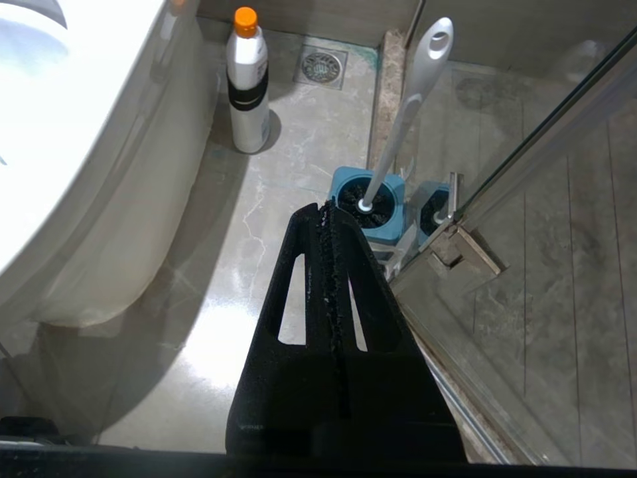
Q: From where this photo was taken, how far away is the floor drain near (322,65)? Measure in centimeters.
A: about 92.4 centimeters
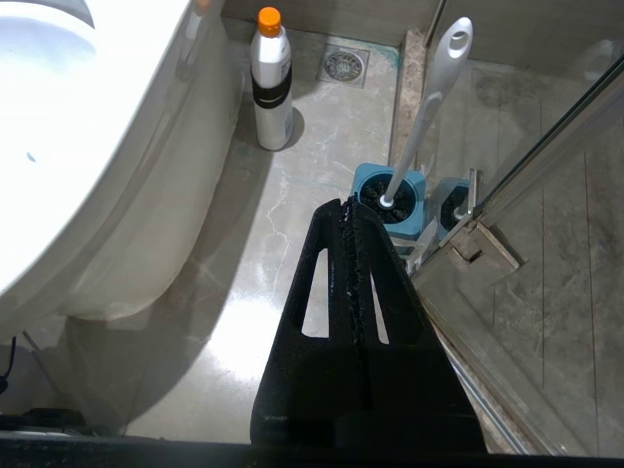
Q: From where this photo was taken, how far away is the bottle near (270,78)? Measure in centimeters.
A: about 64.3 centimeters
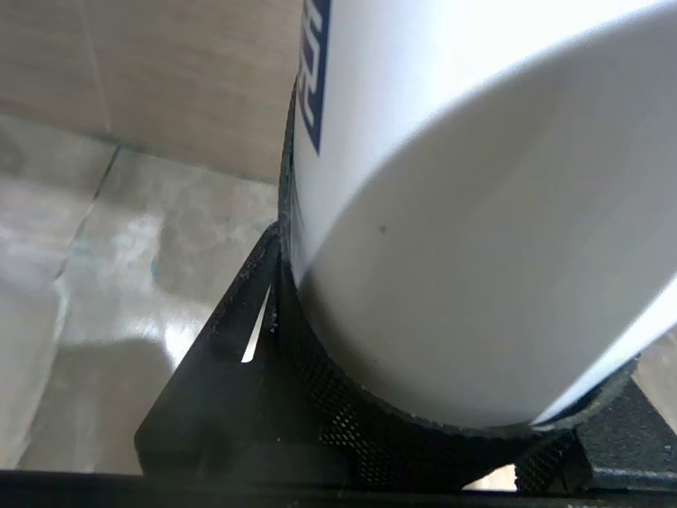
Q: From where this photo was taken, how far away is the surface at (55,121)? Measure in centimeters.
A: about 41.1 centimeters
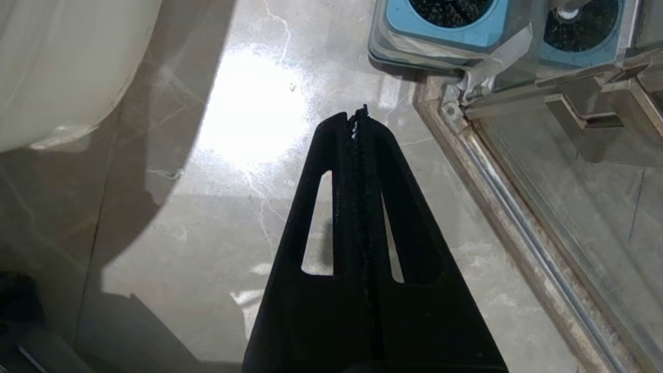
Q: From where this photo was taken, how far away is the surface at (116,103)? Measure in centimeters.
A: about 55.7 centimeters
